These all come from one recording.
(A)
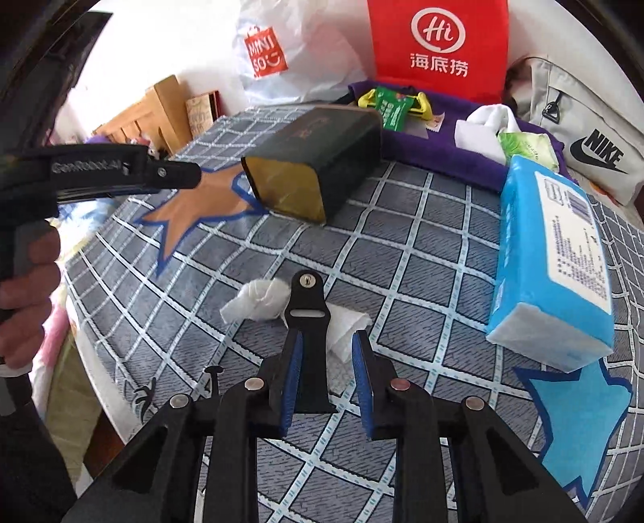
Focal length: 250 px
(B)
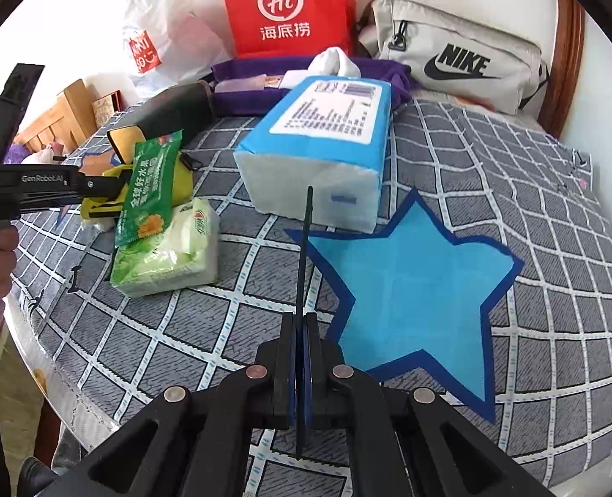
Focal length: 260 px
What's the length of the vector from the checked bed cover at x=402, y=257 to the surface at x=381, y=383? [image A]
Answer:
4.7 in
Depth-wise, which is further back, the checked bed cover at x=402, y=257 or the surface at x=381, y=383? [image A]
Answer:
the checked bed cover at x=402, y=257
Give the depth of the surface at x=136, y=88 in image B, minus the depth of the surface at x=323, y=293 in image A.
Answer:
11.4 in
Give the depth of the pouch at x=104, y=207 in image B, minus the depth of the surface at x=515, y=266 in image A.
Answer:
2.4 in
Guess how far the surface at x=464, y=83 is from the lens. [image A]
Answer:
10.3 in
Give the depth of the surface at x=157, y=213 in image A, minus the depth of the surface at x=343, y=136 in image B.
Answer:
4.4 in
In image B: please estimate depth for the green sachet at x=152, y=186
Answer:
6.6 in
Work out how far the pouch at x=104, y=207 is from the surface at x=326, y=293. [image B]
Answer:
7.7 in
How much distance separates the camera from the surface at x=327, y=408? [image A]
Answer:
5.0 in
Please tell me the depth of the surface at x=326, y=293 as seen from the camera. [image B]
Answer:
5.7 in
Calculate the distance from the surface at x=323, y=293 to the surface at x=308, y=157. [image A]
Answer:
3.7 in
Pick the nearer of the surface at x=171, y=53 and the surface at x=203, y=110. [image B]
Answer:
the surface at x=203, y=110
